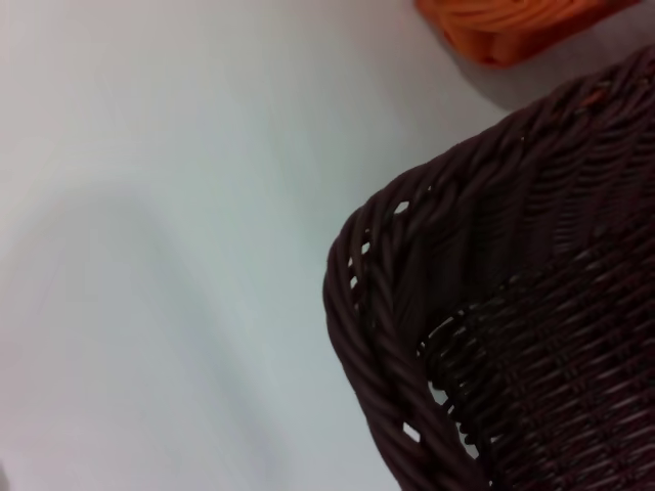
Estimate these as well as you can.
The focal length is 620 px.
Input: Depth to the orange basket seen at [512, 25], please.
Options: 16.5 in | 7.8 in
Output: 7.8 in
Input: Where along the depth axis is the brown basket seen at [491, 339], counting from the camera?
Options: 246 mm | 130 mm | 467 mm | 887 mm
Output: 246 mm
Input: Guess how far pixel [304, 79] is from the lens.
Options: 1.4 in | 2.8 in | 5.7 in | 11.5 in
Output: 11.5 in
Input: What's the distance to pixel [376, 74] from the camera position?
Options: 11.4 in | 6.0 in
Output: 11.4 in
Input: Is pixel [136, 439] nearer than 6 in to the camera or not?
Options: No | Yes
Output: No
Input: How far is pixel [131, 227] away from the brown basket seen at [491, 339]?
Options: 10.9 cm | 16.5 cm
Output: 16.5 cm
